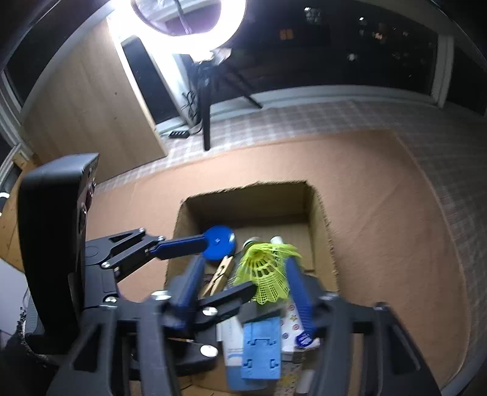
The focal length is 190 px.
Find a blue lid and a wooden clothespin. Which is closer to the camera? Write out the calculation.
Blue lid: at (220, 238), depth ≈ 24.3 cm
Wooden clothespin: at (217, 284), depth ≈ 20.0 cm
Compare the depths: 20.0 < 24.3
Answer: wooden clothespin
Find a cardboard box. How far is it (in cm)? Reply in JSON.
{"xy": [288, 209], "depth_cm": 25.5}
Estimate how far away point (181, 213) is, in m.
0.23
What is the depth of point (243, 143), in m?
0.38
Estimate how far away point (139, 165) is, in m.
0.44
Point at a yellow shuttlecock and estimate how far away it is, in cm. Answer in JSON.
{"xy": [268, 264], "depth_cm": 14.7}
